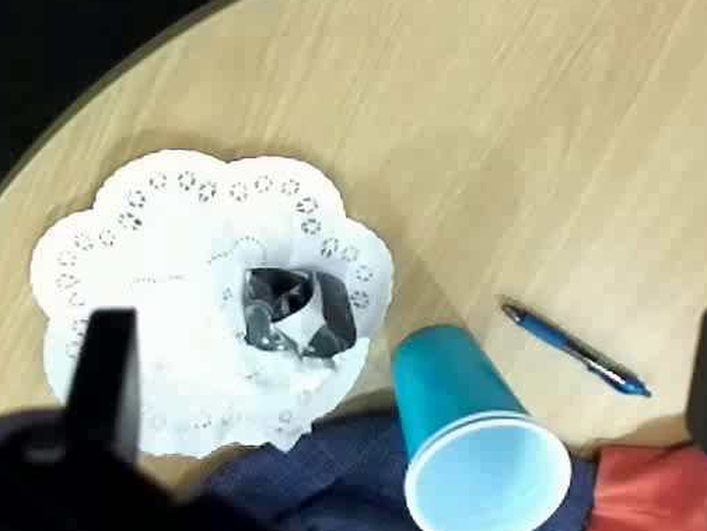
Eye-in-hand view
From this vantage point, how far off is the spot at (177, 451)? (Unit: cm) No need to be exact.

71

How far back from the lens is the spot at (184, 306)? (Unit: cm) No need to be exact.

65

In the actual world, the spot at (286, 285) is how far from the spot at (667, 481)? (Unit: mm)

331

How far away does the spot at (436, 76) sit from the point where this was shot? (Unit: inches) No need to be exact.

24

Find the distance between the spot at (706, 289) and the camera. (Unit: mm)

736

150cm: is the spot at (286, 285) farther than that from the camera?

no

